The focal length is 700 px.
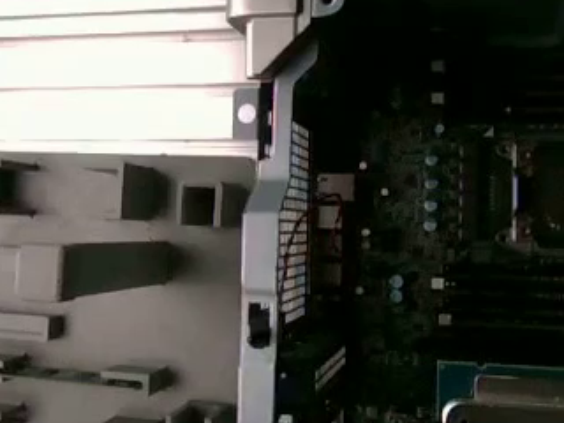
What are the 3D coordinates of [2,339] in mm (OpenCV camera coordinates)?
(-175, 80, 458)

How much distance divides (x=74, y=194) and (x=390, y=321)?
211 millimetres

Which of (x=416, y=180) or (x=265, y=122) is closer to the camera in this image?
(x=265, y=122)

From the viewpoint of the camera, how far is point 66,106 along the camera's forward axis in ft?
1.53

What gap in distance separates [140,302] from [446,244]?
190mm

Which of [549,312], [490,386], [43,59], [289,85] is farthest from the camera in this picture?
[43,59]

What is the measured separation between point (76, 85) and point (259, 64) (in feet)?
0.68

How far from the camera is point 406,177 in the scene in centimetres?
40.4

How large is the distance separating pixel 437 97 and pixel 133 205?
190 millimetres

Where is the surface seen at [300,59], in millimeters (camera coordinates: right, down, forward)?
(8, -67, 305)

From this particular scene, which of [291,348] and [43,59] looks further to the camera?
[43,59]

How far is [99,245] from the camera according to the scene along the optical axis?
367 mm

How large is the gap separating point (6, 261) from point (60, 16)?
0.536ft

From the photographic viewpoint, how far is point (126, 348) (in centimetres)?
44.1

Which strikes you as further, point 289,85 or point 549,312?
point 549,312

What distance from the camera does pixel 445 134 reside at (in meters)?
0.40

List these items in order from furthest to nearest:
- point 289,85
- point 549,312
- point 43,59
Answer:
point 43,59, point 549,312, point 289,85

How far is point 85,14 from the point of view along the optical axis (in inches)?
18.29

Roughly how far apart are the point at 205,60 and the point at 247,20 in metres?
0.14

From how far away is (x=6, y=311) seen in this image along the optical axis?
1.500 feet

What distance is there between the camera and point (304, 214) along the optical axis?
0.36 metres

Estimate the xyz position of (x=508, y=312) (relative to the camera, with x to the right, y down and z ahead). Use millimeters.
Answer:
(127, 57, 386)

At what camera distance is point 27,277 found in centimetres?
34.0
